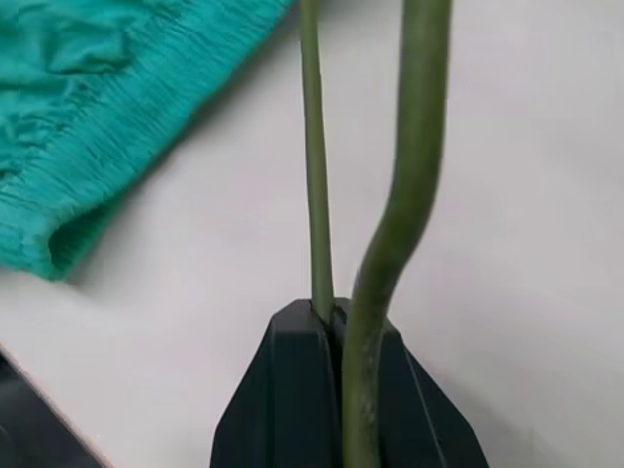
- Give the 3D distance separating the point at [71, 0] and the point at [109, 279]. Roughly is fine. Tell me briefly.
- The vector from the point at [71, 0] to the point at [109, 279] has a length of 9cm.
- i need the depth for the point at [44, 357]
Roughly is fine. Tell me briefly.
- Along the camera's viewing axis, the point at [44, 357] is 15cm out.
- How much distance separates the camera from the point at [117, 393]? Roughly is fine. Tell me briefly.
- From the viewpoint of this photo, the point at [117, 393] is 15cm away.
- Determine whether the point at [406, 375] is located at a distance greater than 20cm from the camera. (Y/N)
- N
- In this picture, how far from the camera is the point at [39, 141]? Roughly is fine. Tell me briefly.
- Relative to the camera, the point at [39, 141] sits at a depth of 16cm.
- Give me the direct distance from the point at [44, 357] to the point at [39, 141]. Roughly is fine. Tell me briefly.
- A string stretched from the point at [44, 357] to the point at [39, 141] would measure 7cm.
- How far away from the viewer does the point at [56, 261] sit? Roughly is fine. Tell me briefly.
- In this image, the depth of the point at [56, 261] is roughly 15cm.
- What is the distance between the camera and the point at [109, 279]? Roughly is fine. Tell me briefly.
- Relative to the camera, the point at [109, 279] sits at a depth of 16cm.
